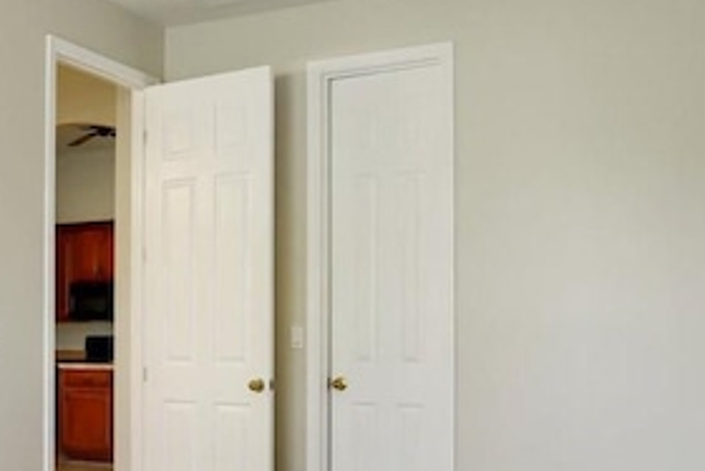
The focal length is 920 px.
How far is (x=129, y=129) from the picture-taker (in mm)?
4854

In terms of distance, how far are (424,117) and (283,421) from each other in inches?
63.2

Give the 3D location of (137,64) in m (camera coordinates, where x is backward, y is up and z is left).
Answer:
(-4.66, 0.86, 1.10)

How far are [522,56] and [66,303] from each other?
17.4ft

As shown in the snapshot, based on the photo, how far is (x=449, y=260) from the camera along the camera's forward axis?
4.23 meters

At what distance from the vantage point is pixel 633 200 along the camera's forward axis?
3998 mm

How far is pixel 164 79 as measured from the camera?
4885mm

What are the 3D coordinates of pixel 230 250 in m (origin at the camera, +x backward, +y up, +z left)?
(-4.36, -0.07, 0.59)

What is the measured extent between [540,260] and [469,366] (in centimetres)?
55

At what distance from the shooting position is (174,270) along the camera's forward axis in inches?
177

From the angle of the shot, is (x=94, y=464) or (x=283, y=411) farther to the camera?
(x=94, y=464)

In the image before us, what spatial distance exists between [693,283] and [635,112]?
2.44 ft

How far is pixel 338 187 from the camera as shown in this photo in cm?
455

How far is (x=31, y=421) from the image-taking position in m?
3.78

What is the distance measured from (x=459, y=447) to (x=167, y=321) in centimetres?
153

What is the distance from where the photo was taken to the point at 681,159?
3950 mm

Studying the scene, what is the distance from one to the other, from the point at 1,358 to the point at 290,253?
1.51 meters

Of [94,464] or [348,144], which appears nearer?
[348,144]

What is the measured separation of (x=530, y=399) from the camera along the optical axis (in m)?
4.05

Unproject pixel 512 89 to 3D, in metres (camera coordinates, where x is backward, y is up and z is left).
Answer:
(-4.23, 0.63, -0.68)
